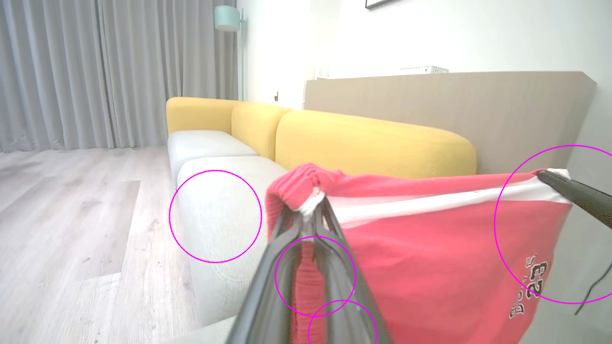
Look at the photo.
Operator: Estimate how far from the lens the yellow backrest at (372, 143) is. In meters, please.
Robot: 0.88 metres.
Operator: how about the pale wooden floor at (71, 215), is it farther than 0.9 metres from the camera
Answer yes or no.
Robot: Yes.
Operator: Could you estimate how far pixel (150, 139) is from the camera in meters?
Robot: 3.05 metres.
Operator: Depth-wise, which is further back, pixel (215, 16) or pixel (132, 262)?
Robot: Pixel (215, 16).
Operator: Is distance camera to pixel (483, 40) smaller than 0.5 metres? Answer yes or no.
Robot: No.
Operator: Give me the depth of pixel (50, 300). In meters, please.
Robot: 0.78 metres.
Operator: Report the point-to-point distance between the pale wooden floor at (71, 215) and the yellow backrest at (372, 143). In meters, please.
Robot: 1.72 metres.
